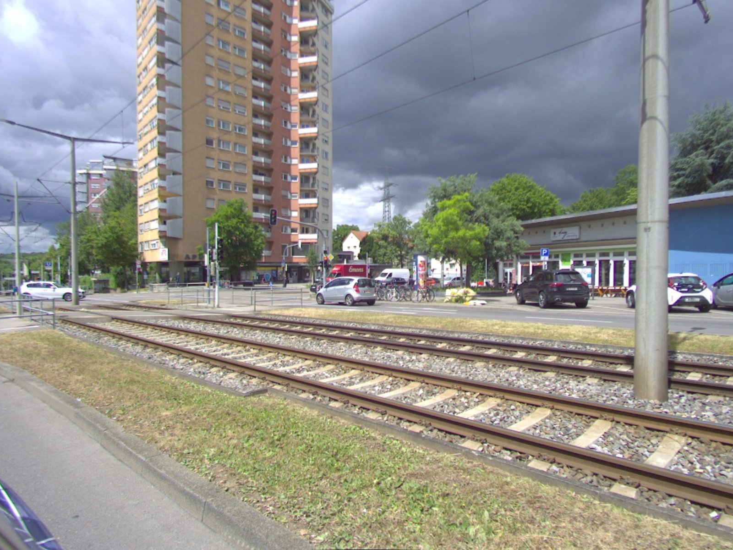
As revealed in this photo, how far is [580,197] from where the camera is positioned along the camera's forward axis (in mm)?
71148

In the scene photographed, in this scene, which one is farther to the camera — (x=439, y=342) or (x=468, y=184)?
(x=468, y=184)

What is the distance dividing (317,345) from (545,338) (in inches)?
205

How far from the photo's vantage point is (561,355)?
8886mm

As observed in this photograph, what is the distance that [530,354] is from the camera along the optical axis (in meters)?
9.21

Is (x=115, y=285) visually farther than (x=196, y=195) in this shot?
Yes

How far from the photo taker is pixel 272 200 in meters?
71.2

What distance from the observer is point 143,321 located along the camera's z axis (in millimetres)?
17826

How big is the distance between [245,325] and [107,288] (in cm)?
7398

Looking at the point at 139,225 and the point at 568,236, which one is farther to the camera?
the point at 139,225

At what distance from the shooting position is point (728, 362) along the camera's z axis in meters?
7.67

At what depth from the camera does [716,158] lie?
45734 millimetres

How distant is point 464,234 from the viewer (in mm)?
23956

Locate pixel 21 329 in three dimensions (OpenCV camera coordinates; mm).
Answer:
(-10324, 1592, 13799)

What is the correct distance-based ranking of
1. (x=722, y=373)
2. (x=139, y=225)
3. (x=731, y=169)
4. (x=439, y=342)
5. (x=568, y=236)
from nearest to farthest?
(x=722, y=373), (x=439, y=342), (x=568, y=236), (x=731, y=169), (x=139, y=225)

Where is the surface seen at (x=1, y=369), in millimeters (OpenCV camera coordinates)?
(-5881, 1478, 7418)

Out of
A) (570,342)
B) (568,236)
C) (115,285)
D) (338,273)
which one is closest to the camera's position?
(570,342)

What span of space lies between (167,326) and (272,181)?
2285 inches

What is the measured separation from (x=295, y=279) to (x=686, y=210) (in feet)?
187

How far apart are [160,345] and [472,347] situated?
7.04 m

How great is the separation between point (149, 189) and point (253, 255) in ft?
72.5

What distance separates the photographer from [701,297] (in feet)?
55.5

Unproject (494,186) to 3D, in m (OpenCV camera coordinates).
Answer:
(16.27, -10.91, 57.98)
